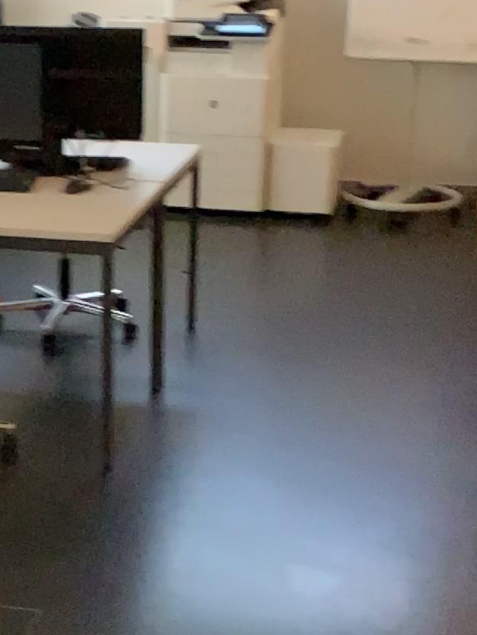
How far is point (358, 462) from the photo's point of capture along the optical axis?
3.78 metres

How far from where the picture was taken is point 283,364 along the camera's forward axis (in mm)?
4518

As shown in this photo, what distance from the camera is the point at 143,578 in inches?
121

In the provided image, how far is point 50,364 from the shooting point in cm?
444
